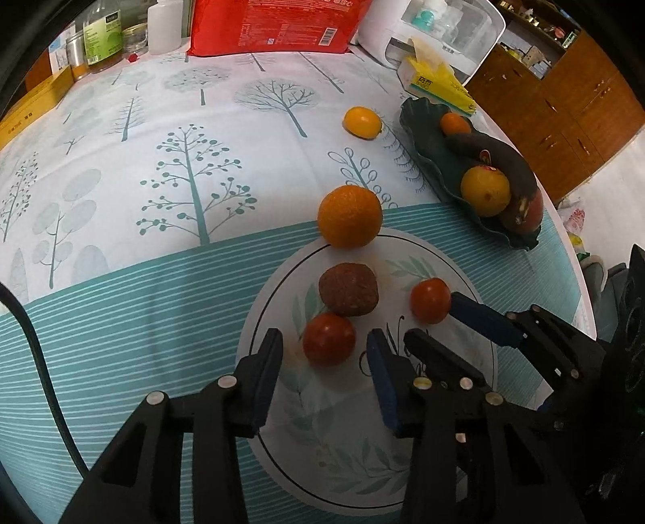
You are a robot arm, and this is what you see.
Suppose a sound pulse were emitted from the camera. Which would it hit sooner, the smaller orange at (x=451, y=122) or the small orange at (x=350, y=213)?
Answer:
the small orange
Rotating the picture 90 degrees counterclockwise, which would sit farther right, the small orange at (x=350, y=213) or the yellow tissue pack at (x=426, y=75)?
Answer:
the small orange
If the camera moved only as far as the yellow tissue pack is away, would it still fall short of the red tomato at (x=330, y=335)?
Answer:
no
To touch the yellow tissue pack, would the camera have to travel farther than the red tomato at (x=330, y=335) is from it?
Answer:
yes
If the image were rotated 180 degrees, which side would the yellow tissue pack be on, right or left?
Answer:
left
